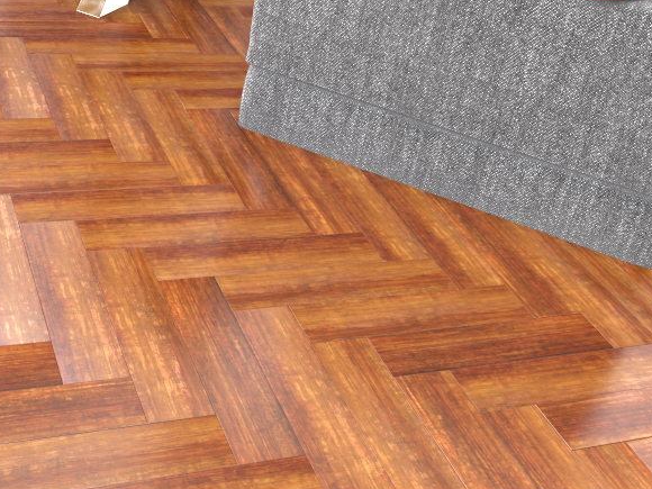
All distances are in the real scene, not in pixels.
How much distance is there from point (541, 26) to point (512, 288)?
0.65 metres

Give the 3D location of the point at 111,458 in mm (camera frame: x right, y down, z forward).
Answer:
(-382, 381, 1756)

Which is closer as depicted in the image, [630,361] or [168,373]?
[168,373]

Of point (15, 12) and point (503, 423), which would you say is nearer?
point (503, 423)

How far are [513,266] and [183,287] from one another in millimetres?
858

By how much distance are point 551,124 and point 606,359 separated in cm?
64

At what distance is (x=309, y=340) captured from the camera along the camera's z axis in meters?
2.15

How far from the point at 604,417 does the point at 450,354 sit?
340 millimetres

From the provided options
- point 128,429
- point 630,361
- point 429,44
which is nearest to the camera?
point 128,429

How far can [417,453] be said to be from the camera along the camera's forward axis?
1917 millimetres

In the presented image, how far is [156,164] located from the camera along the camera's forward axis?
2.66 metres

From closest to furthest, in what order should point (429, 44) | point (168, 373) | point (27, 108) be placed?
point (168, 373) < point (429, 44) < point (27, 108)

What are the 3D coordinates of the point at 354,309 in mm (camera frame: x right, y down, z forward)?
(64, 148, 2271)

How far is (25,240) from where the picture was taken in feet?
7.42

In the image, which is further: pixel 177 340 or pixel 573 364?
pixel 573 364

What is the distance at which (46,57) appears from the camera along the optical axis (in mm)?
3108

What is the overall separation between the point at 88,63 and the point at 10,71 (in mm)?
256

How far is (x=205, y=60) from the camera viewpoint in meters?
3.31

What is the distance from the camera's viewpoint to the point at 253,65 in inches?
112

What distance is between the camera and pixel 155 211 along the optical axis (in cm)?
247

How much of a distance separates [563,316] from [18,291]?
4.14ft

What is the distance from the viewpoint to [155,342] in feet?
6.71

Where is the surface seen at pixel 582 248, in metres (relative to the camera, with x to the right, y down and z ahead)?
(0.68, 0.01, 2.70)
